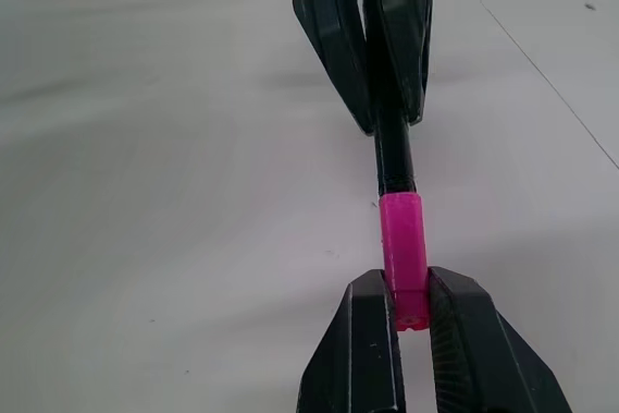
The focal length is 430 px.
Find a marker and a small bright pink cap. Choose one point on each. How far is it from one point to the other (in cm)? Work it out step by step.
Marker: at (392, 166), depth ≈ 10.6 cm
Small bright pink cap: at (400, 247), depth ≈ 9.9 cm
Difference in the image plane ≈ 2.0 cm
Depth difference = 10.6 − 9.9 = 0.7 cm
Straight-line distance = √(difference in the image plane² + depth difference²) = √(2.0² + 0.7²) = 2.1 cm
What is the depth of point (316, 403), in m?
0.06
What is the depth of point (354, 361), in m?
0.07
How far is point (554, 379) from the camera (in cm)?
6.5
